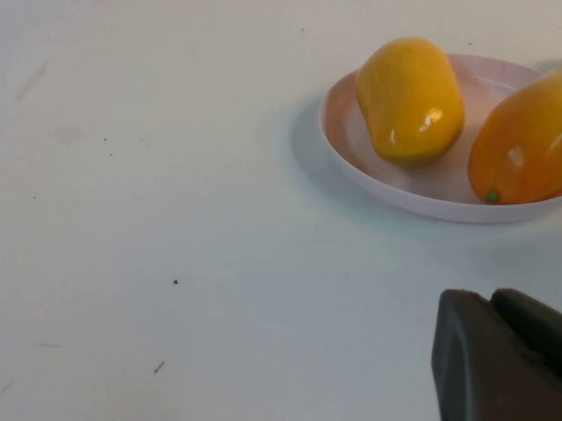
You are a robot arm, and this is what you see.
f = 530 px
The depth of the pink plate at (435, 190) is 0.322 m.
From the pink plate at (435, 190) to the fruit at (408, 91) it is 0.062 m.
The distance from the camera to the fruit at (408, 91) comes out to 0.303 m.
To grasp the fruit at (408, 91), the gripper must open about 0.056 m.
